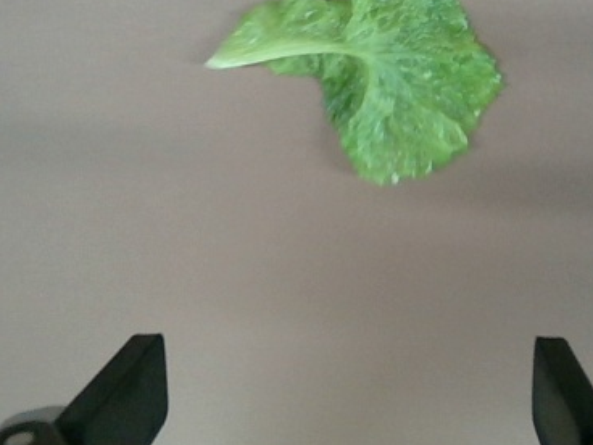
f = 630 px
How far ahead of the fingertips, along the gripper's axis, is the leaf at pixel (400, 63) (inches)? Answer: About 8.7 inches, forward only.
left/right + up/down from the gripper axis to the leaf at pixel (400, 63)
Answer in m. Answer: Shift 0.017 meters to the right and 0.087 meters up.
